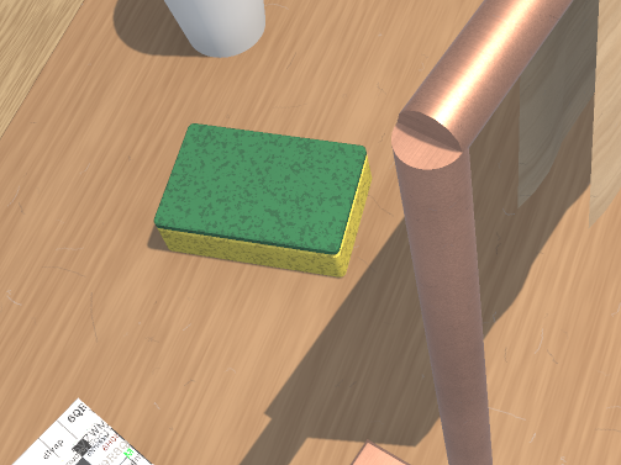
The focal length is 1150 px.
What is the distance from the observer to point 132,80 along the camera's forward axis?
79.1 cm

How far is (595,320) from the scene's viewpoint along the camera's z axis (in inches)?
25.51

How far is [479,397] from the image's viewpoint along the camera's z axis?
1.328ft

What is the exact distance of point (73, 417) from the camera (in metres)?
0.592

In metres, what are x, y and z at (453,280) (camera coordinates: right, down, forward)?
(0.040, 0.014, 0.324)

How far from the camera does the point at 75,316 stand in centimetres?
70.5

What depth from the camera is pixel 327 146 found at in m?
0.696

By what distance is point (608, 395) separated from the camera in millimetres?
624

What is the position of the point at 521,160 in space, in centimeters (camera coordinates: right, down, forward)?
(7.4, -2.5, 39.9)

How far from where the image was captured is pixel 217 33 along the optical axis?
2.500 feet

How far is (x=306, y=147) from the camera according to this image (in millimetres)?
698
